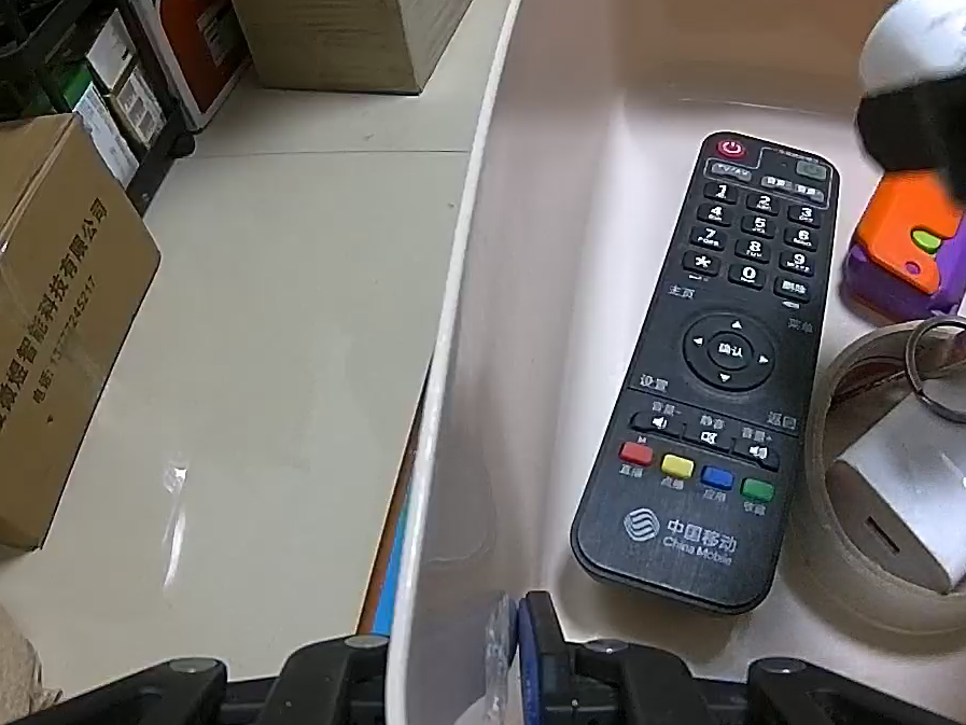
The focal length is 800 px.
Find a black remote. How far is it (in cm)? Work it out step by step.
Position in the image: (716, 379)
Edges: (637, 345), (810, 395)
Size in pixels = √((810 − 637)² + (395 − 345)²) = 180 px
Actual size ≈ 4.8 cm
Distance = focal length × actual size ÷ size in pixels = 800 × 4.8 ÷ 180 = 21.3 cm
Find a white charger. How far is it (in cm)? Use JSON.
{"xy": [935, 496], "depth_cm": 17.7}
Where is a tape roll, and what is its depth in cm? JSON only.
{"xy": [833, 528], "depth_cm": 18.2}
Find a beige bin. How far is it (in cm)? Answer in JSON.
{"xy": [503, 120], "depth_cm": 13.0}
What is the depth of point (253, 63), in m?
0.992
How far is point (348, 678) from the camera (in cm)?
9.5
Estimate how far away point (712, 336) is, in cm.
21.1
